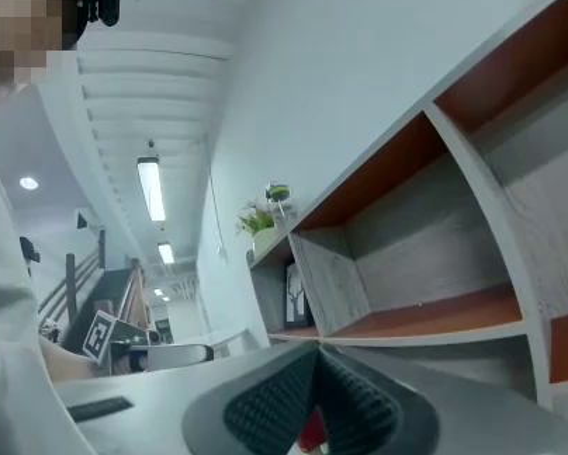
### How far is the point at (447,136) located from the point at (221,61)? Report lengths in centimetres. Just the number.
182

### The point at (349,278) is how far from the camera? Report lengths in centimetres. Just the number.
40

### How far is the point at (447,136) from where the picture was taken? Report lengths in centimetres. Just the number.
14

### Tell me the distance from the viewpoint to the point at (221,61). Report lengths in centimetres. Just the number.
138

